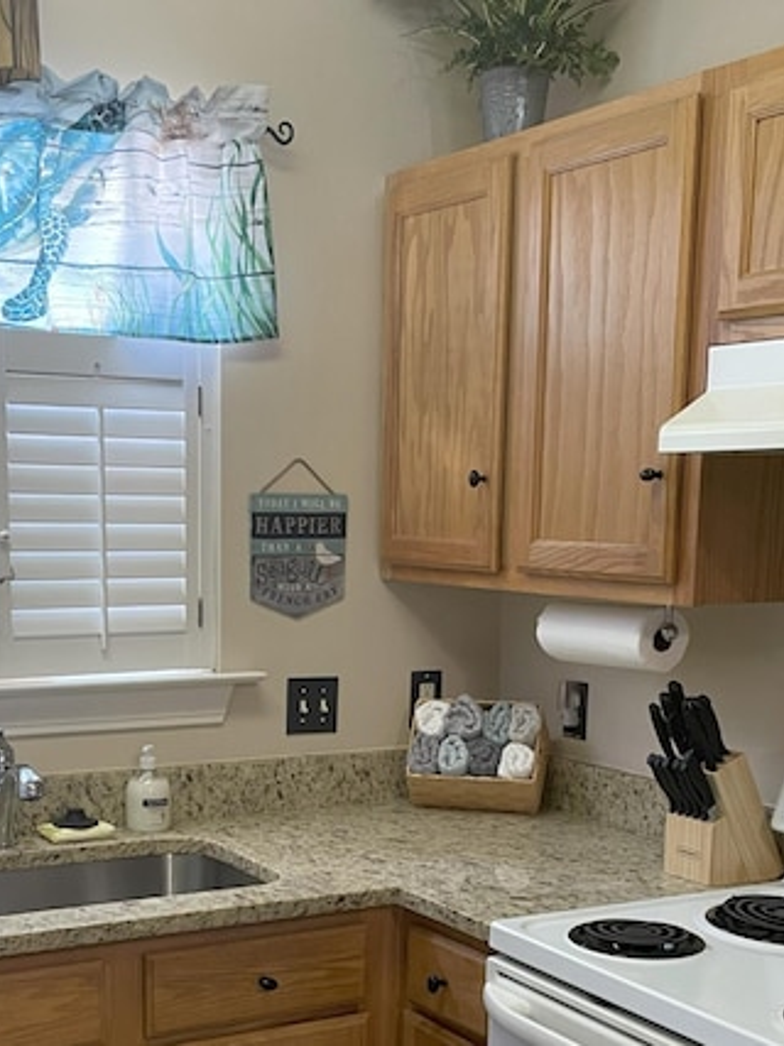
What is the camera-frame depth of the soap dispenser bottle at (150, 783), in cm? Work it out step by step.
Edge pixels: (147, 744), (147, 833)
Actual size across the line of sight ~ 17.3 cm
Apparent size = 833 - 744 = 89 px
Focal length ~ 1270 px
Depth = focal length * actual size / apparent size = 1270 * 17.3 / 89 = 246.9 cm
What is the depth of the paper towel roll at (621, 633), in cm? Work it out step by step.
Edge pixels: (534, 633), (689, 643)
Actual size across the line of sight ~ 27.6 cm
Apparent size = sqrt((689 - 534)**2 + (643 - 633)**2) = 155 px
Depth = focal length * actual size / apparent size = 1270 * 27.6 / 155 = 226.1 cm
